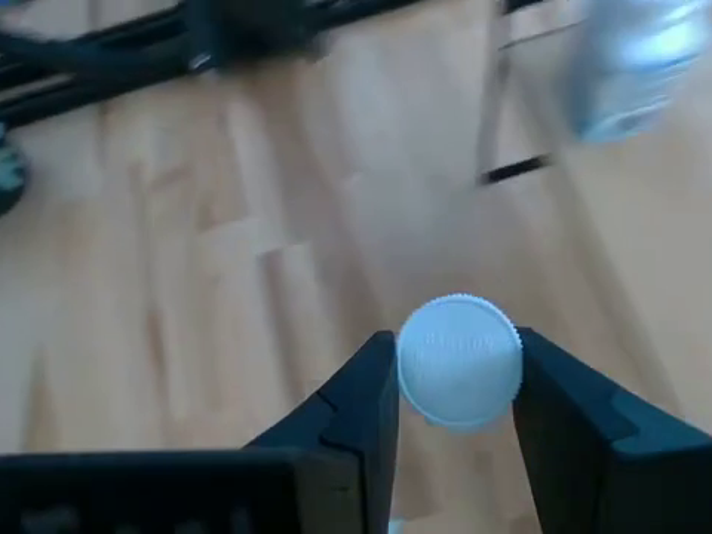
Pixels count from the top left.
How far is the spot at (144, 249) away from the spot at (233, 212)? In cm, please. Digits only. Answer: 8.3
How far is the spot at (103, 319) away from the spot at (478, 465)? In cm, please. Digits only. Answer: 32.4
How far is the spot at (119, 484) away from the spot at (684, 401)? In cm, please. Digits only. Answer: 22.0
What's the depth to the spot at (119, 484)? In cm, please. Digits only. Answer: 3.7
Can you tell how far the spot at (509, 279) is from the camera? In cm, please. Digits only. Answer: 36.7
Estimate the camera's range to the spot at (103, 319). In cm, please. Digits only. Answer: 42.4
